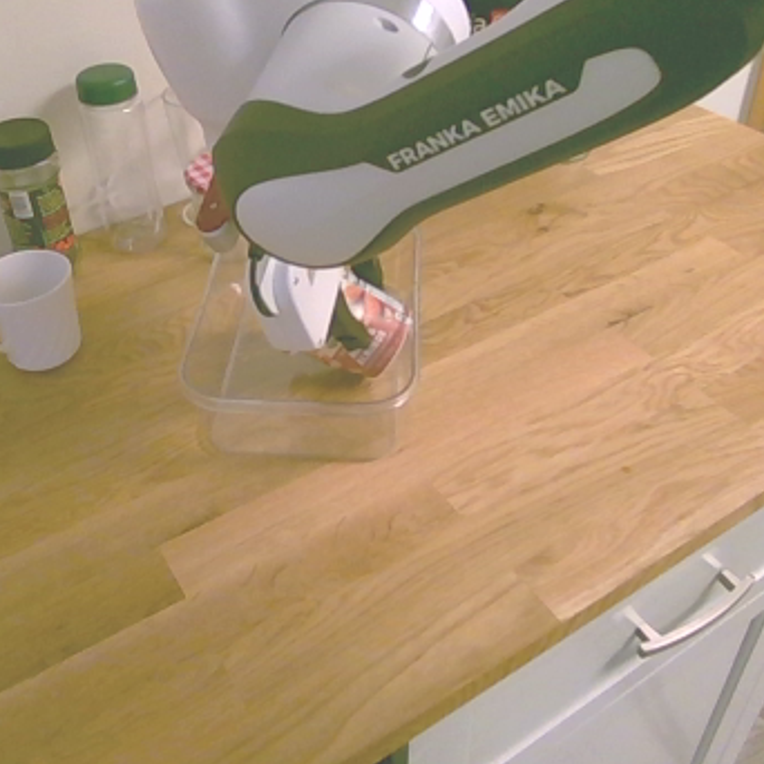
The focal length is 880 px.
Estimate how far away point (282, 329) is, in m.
0.58
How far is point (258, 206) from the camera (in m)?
0.41
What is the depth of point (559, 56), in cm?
31.4
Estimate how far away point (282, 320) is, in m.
0.57
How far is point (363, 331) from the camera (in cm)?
69.1
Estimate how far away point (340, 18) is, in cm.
43.2
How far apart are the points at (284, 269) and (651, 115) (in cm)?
27.0
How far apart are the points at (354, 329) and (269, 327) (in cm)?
11.9
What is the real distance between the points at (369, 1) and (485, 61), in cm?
12.5
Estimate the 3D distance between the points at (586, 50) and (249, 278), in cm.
29.5
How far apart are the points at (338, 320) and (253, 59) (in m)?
0.25
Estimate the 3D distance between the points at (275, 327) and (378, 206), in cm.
20.3
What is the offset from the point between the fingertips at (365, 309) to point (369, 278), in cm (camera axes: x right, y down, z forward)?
0.4, -2.6, 0.6
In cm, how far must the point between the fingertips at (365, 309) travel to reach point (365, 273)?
3.0
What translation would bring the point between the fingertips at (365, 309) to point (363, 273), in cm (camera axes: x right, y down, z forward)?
-0.2, -3.0, 0.3
